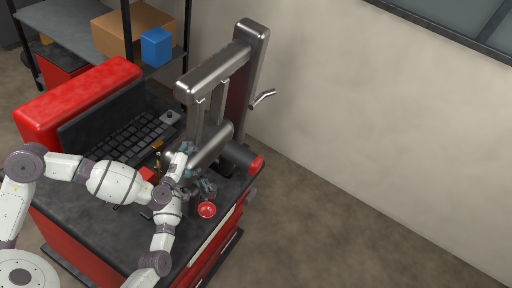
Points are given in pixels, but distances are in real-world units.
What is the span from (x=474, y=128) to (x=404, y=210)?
110.5cm

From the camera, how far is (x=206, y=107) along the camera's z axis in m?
3.872

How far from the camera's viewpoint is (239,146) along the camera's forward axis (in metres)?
1.455

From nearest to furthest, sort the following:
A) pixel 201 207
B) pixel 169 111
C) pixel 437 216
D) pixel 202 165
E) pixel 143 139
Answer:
pixel 202 165
pixel 201 207
pixel 143 139
pixel 169 111
pixel 437 216

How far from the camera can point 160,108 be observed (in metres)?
2.349

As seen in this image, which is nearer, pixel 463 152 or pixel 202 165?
pixel 202 165

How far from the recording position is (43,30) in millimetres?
2863

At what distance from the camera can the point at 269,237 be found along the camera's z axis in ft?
9.825

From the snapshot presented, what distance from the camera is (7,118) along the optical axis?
10.749ft

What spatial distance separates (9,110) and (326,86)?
10.094 ft

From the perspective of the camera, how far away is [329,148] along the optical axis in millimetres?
3279

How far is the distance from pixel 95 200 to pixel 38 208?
0.270 metres

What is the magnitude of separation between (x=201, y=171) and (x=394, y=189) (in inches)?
88.80

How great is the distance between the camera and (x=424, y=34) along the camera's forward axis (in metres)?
2.262

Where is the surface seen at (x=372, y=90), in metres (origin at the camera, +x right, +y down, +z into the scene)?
(0.927, -0.426, 2.692)

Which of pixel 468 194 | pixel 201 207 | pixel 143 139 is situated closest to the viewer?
pixel 201 207

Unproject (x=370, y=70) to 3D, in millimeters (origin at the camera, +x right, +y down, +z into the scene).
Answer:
(881, -566, 2604)

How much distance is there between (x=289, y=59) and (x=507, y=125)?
1.672 metres

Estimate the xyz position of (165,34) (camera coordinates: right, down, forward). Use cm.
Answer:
(-63.9, -77.3, 238.6)

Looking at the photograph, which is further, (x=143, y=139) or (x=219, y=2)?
(x=219, y=2)

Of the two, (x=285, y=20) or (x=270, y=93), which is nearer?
(x=270, y=93)

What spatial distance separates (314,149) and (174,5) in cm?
194.6

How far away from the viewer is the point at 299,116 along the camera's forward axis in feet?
10.624
